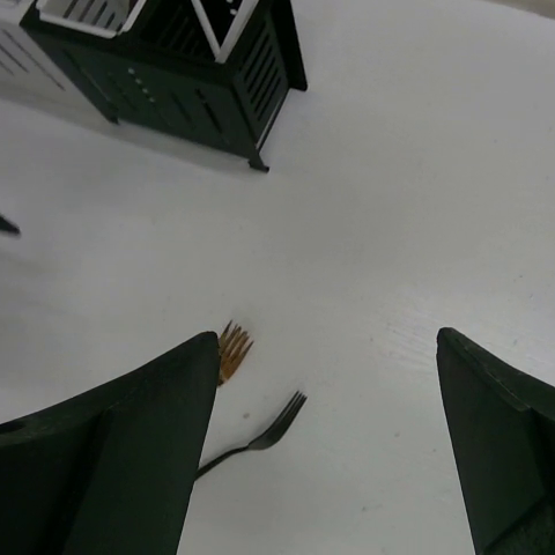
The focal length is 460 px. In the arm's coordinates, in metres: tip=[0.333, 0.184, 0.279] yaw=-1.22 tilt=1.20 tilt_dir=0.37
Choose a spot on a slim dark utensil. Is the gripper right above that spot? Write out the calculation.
Slim dark utensil: pixel (273, 434)
Spot straight below the gripper: (357, 398)
Gap right in the picture ≈ -0.071 m
Gap up in the picture ≈ -0.029 m
Picture right, in the arm's axes = (cos(yaw), sin(yaw)) = (cos(-1.22), sin(-1.22)) = (0.344, -0.939)
Picture up, in the arm's axes = (-sin(yaw), cos(yaw)) = (0.939, 0.344)
Move = gap right × picture right + gap up × picture up = -0.071 × (0.344, -0.939) + (-0.029) × (0.939, 0.344) = (-0.052, 0.057) m
Goal = tip + move = (0.333, 0.184) + (-0.052, 0.057) = (0.281, 0.241) m
Distance to move = √((-0.052)² + 0.057²) = 0.077 m
Lined up (within 0.02 m)? 0.077 ≥ 0.02, so no
